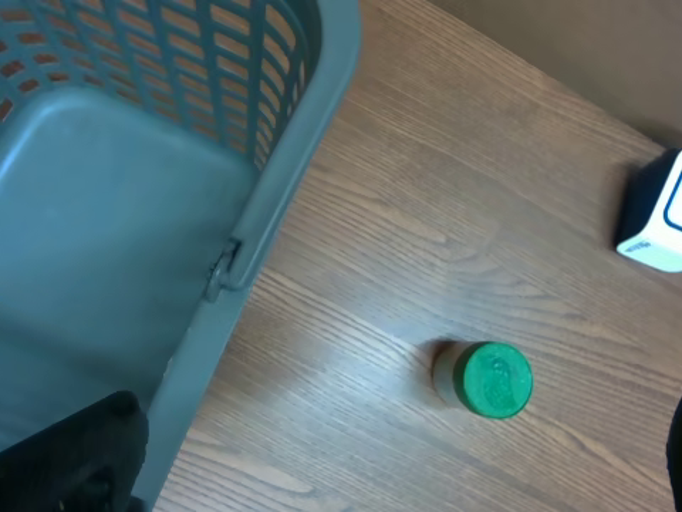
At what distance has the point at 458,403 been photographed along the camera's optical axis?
432mm

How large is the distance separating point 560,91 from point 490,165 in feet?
0.48

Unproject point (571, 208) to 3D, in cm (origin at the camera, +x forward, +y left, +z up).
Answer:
(52.4, -27.4, 5.6)

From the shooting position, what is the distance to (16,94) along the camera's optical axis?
1.440 feet

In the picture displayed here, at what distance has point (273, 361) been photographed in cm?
45.1

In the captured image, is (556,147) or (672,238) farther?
(556,147)

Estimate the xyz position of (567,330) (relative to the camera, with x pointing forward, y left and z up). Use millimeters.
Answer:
(495, -254, -84)

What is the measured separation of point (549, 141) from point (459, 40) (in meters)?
0.16

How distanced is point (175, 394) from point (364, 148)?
37.4cm

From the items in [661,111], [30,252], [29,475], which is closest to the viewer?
[29,475]

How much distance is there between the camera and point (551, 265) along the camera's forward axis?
0.51m

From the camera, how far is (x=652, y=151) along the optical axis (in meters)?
0.55

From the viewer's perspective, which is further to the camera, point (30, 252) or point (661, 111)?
point (661, 111)

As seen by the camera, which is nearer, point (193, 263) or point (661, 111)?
point (193, 263)

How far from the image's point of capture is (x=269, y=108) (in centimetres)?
34.2

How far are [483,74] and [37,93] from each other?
0.47m

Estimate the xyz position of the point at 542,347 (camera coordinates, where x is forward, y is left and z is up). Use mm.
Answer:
(488, -221, -101)

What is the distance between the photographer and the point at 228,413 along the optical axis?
1.438 feet

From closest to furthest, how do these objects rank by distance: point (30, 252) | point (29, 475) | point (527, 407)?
point (29, 475), point (30, 252), point (527, 407)

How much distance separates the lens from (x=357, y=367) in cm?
46.0

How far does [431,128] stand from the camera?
0.52m

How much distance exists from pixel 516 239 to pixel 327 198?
21.7 cm

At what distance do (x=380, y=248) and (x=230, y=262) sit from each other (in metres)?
0.30
